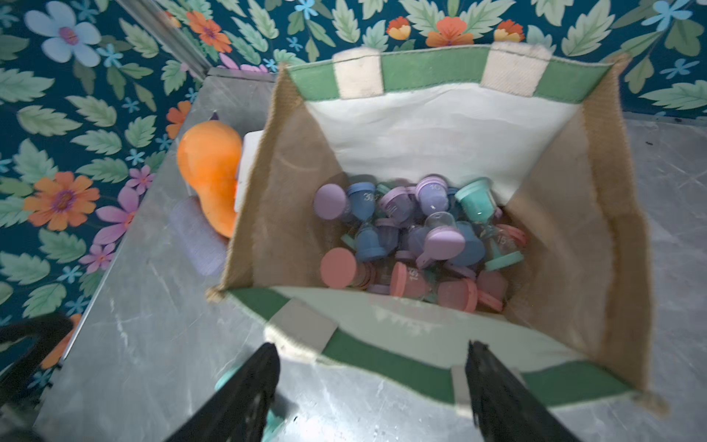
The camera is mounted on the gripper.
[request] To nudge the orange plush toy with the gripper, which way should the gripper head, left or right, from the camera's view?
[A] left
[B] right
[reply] A
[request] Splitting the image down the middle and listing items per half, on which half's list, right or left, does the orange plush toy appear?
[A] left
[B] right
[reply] A
